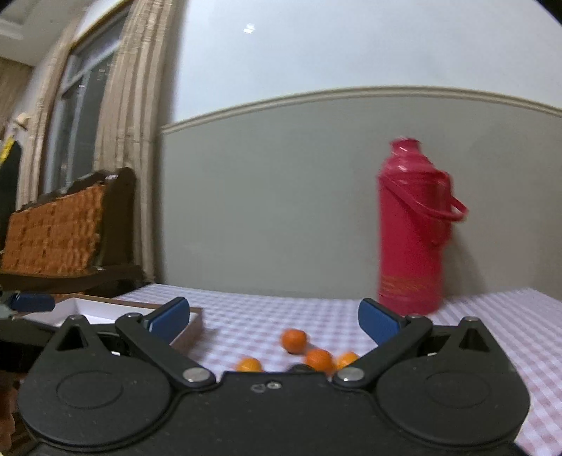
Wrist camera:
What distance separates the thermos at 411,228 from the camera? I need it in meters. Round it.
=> approx. 0.45 meters
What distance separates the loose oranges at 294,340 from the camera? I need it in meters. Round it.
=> approx. 0.35 meters
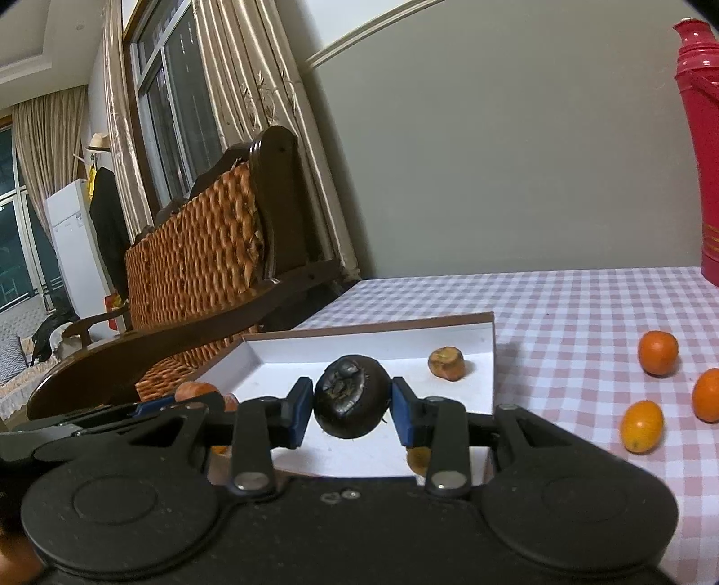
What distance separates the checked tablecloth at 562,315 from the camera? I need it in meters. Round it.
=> approx. 0.34 meters
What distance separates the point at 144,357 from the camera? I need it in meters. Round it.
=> approx. 0.42 meters
